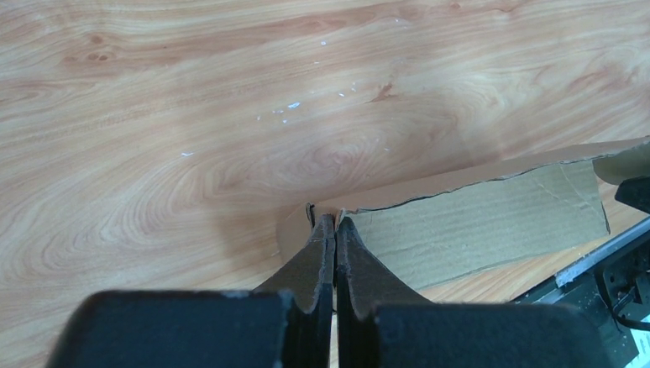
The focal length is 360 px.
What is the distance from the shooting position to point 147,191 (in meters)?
0.226

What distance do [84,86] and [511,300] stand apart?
14.06 inches

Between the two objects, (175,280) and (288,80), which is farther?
(288,80)

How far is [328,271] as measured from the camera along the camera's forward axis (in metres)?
0.091

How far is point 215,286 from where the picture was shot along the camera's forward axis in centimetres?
23.5

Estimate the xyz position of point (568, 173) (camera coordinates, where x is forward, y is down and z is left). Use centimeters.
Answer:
(20.5, -0.6, -14.2)

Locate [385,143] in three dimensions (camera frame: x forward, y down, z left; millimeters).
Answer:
(280, -32, -47)

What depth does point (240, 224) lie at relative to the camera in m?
0.242

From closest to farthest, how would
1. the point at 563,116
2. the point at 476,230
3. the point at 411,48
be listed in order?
1. the point at 476,230
2. the point at 411,48
3. the point at 563,116

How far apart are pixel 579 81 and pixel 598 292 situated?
21.2cm

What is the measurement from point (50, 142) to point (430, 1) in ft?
0.963

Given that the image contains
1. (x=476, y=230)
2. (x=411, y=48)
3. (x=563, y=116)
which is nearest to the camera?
(x=476, y=230)

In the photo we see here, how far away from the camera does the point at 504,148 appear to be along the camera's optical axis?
0.319 m

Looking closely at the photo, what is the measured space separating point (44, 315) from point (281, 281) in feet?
0.646

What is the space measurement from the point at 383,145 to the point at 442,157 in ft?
0.179

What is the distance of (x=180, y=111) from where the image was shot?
0.769 ft

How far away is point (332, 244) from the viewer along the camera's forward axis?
0.111m

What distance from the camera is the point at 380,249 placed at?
16.9 centimetres

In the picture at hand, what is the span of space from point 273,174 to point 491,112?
20.4cm

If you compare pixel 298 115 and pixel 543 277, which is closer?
pixel 298 115

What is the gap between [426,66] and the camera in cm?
29.7

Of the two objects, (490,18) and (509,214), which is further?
(490,18)

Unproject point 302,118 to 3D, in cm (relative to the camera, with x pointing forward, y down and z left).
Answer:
(26.0, -4.7, 1.6)
